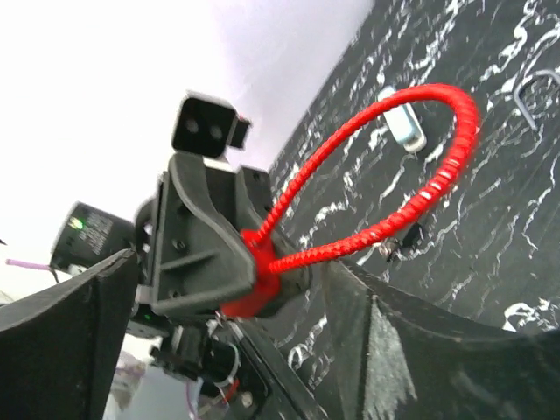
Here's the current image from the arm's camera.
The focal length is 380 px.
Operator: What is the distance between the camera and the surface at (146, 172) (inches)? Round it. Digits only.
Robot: 30
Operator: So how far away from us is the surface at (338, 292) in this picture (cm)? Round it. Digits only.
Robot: 13
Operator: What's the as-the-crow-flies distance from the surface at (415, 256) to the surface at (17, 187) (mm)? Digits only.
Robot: 681
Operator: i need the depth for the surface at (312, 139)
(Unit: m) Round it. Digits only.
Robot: 0.77
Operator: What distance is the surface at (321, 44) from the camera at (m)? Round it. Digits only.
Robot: 0.87
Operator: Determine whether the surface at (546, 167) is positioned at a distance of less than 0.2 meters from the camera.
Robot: No
